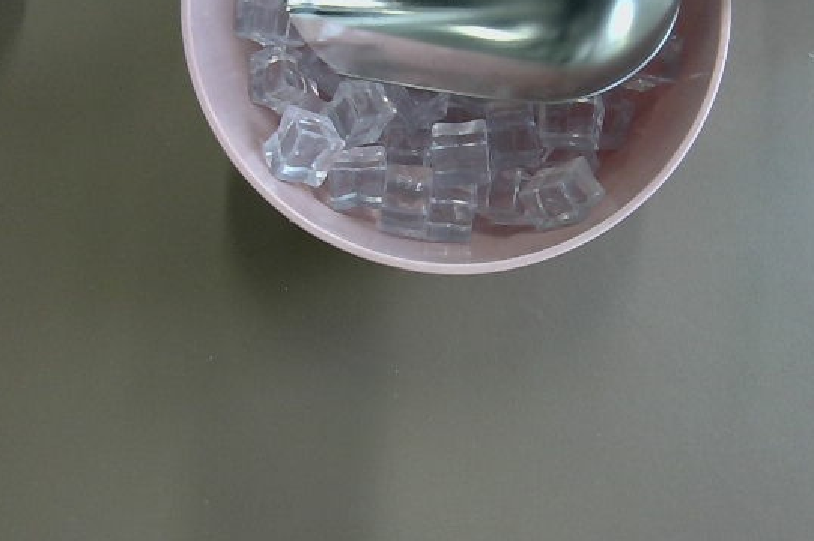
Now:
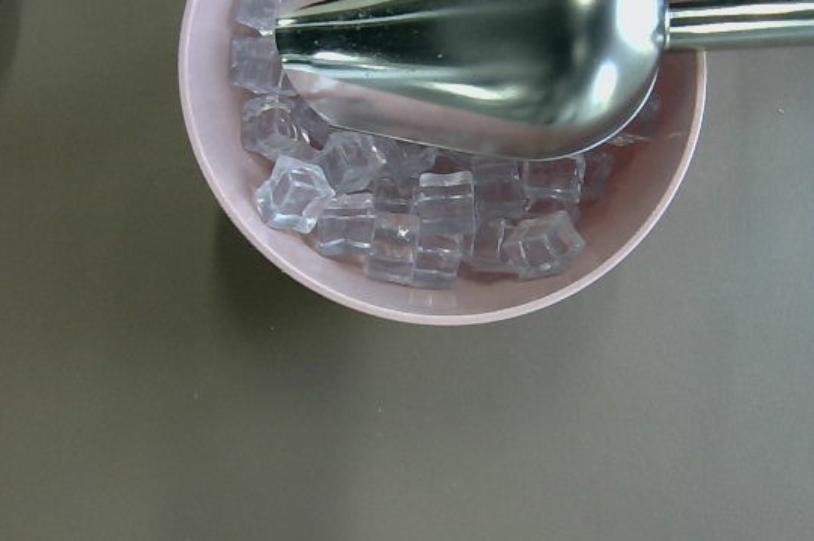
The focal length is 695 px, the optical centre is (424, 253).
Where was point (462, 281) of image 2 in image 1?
[478, 235]
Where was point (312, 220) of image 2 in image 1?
[322, 173]
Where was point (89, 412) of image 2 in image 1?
[106, 375]
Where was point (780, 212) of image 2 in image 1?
[810, 161]
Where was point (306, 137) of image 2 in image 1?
[315, 89]
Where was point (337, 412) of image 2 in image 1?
[354, 372]
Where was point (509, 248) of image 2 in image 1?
[525, 198]
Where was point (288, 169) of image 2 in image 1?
[296, 119]
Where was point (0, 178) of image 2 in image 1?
[12, 142]
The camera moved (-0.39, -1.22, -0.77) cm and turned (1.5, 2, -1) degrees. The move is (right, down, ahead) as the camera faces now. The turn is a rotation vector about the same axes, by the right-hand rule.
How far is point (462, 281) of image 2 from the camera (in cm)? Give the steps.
In image 1: (478, 235)
Lens distortion: small
Without the rotation = (478, 235) rotated by (-1.5, -2, 1) degrees = (454, 254)
Shift in y = 254 − 281 = -27 px
Pixels from centre = 254 − 253 = 1 px
Depth = (focal length × move down − pixels from centre × move ahead) ÷ shift = (695 × (-1.22) − 1 × (-0.77)) ÷ (-27) = (-847.9 − (-0.77)) ÷ (-27) = -847.13 ÷ (-27) = 31.4 cm
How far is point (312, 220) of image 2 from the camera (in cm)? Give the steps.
In image 1: (322, 173)
Lens distortion: small
Without the rotation = (322, 173) rotated by (-1.5, -2, 1) degrees = (299, 189)
Shift in y = 189 − 220 = -31 px
Pixels from centre = 189 − 253 = -64 px
Depth = (focal length × move down − pixels from centre × move ahead) ÷ shift = (695 × (-1.22) − (-64) × (-0.77)) ÷ (-31) = (-847.9 − 49.28) ÷ (-31) = -897.18 ÷ (-31) = 28.9 cm
